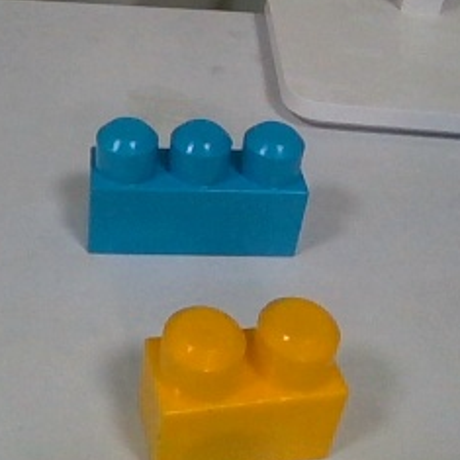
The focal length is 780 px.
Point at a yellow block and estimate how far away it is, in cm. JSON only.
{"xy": [231, 398], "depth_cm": 24.7}
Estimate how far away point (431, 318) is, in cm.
33.4
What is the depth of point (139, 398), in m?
0.277
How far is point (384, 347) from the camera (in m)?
0.319
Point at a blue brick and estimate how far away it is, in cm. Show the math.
Pixel: (200, 194)
Edge pixels: (91, 184), (307, 190)
Size in pixels = √((307 - 91)² + (190 - 184)²) = 216 px
Actual size ≈ 9.4 cm
Depth = focal length · actual size / size in pixels = 780 · 9.4 / 216 = 33.9 cm
